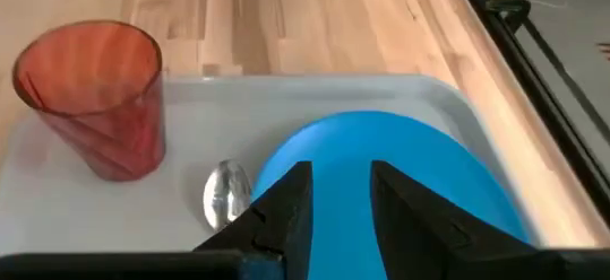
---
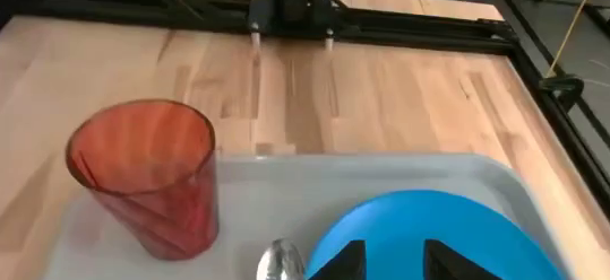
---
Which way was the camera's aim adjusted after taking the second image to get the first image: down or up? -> Down.
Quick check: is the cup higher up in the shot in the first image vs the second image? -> Yes.
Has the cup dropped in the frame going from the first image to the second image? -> Yes.
